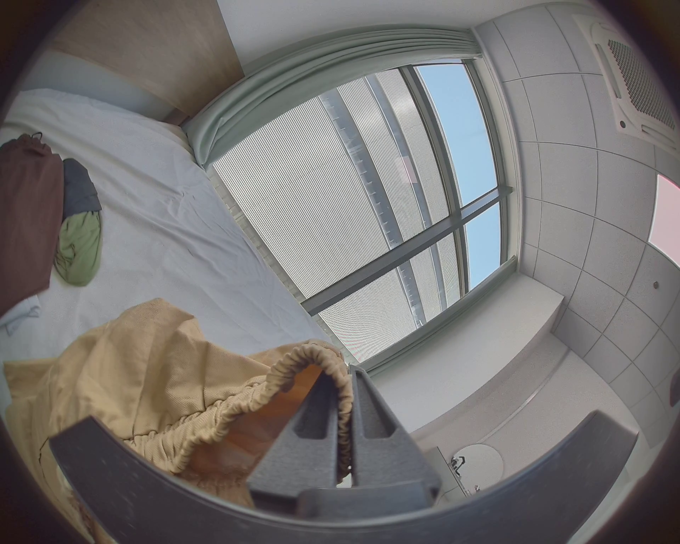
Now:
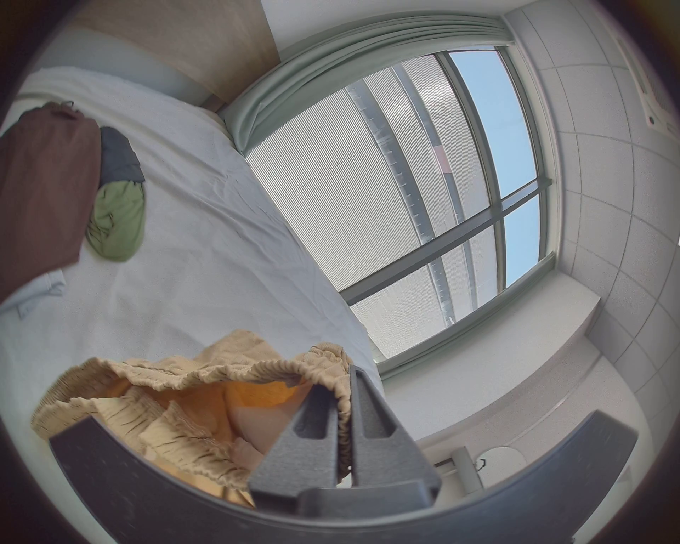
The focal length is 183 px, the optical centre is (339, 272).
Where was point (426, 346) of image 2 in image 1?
[391, 351]
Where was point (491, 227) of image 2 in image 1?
[451, 235]
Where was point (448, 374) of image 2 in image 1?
[414, 377]
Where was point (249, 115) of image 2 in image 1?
[210, 129]
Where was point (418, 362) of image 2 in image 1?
[384, 367]
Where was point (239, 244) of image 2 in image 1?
[190, 262]
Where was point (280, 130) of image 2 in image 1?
[240, 144]
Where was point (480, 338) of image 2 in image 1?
[445, 341]
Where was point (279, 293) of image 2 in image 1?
[231, 308]
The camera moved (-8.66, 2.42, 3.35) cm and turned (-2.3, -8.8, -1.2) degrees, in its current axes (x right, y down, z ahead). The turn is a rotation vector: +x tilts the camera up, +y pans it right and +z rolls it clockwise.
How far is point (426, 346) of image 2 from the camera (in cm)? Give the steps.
In image 1: (391, 351)
Lens distortion: too large to triangulate
Depth ≈ 172.7 cm
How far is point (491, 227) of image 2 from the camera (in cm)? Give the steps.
In image 1: (451, 235)
Lens distortion: too large to triangulate
Depth ≈ 140.7 cm
